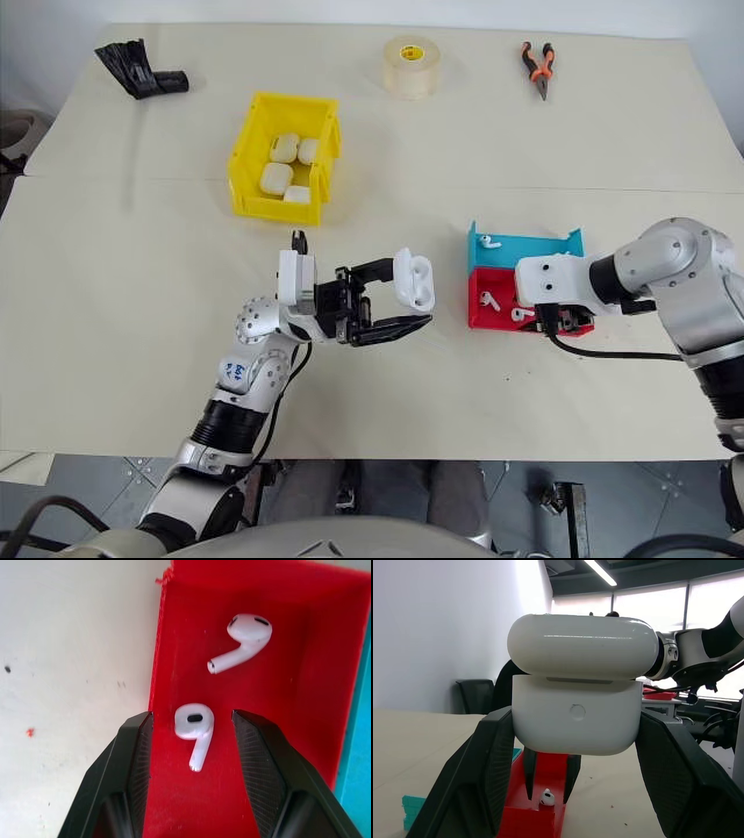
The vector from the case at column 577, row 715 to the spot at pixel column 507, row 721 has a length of 27 mm.
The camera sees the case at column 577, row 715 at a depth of 86 mm.
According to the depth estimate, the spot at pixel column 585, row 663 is 74 mm from the camera.
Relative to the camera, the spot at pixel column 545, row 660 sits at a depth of 75 mm.
